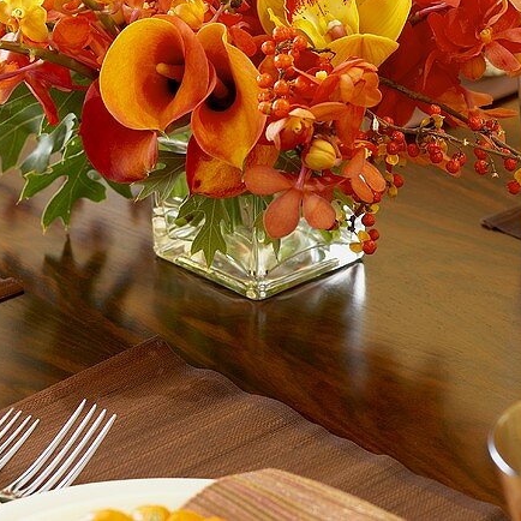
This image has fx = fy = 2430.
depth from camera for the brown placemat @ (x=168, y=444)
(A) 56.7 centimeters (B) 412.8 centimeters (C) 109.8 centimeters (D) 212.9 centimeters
C
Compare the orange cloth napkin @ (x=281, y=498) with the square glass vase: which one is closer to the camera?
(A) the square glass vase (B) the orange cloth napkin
B
